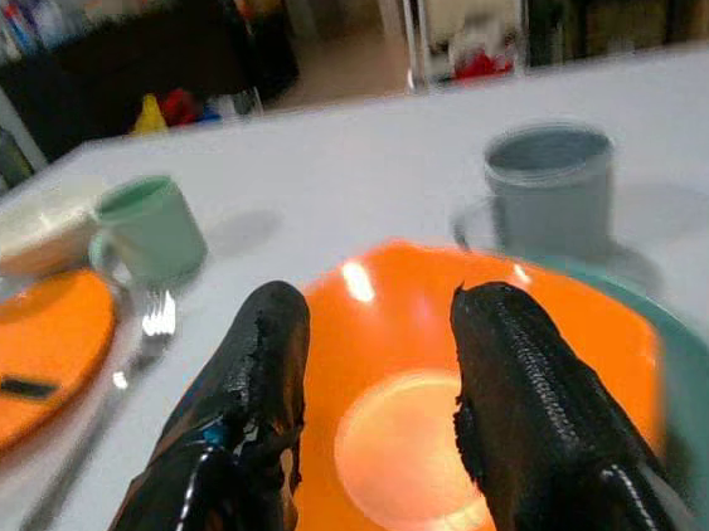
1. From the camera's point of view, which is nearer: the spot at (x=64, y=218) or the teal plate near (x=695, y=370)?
teal plate near (x=695, y=370)
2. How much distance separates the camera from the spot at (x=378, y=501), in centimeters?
23.5
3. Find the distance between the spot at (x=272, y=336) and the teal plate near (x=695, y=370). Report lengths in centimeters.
22.6
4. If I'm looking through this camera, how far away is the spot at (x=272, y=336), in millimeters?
79
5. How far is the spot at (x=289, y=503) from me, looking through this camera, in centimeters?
7.0
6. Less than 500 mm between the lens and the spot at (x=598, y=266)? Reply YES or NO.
YES
